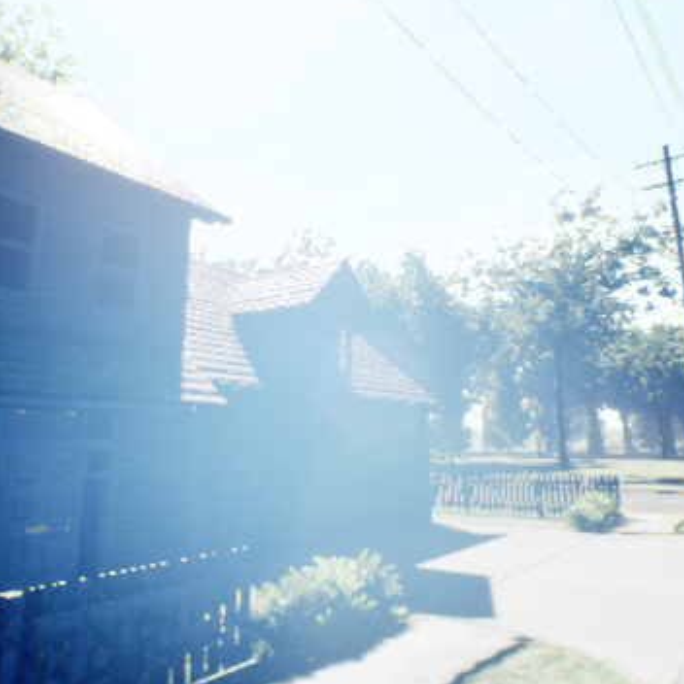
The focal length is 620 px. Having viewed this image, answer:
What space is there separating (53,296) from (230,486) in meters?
5.24

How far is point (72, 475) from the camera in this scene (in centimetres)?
1007

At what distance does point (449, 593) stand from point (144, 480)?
5.44 m

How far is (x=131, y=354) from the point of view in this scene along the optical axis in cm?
1076

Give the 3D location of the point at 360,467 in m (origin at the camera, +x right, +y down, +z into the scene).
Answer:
(0.46, 3.22, 16.76)

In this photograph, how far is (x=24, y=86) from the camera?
530 inches

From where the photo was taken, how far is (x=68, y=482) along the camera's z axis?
1001 cm

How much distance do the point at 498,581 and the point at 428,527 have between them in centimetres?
701

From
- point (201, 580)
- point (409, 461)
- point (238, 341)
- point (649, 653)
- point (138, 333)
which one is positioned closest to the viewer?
point (201, 580)

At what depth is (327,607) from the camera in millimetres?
7381

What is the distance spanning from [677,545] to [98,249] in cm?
1358

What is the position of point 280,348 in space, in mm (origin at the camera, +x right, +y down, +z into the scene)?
(-1576, 110, 15883)

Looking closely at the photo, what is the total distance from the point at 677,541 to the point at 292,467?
29.5ft

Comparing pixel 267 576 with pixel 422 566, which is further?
pixel 422 566

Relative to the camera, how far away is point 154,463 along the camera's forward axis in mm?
11334

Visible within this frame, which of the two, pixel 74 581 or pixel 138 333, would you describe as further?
pixel 138 333

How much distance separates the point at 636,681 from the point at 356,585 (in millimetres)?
3134

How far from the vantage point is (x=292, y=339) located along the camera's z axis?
15.7 metres

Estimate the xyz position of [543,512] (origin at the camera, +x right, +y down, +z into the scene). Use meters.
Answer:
(6.40, 5.33, 20.56)

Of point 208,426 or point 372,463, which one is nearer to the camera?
point 208,426

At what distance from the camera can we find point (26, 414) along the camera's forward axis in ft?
48.2

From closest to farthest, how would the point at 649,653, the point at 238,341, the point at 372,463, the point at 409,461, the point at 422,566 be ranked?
the point at 649,653 < the point at 422,566 < the point at 238,341 < the point at 372,463 < the point at 409,461

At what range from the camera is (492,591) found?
10.2 metres
